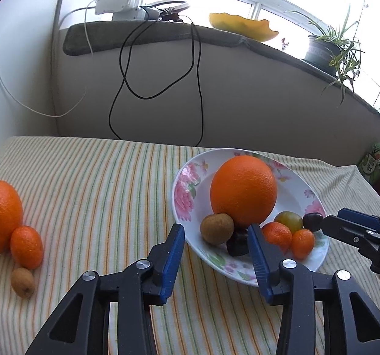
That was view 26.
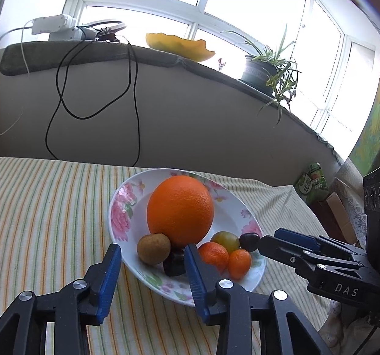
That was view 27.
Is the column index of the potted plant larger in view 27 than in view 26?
No.

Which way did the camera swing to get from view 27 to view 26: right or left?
Left.

